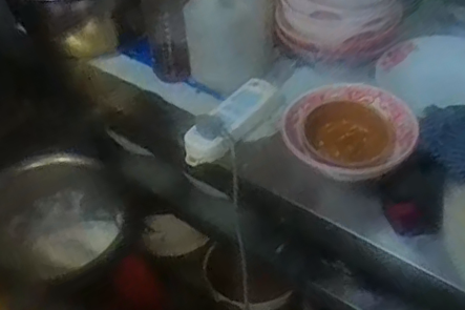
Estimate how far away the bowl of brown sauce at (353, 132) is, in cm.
78.9
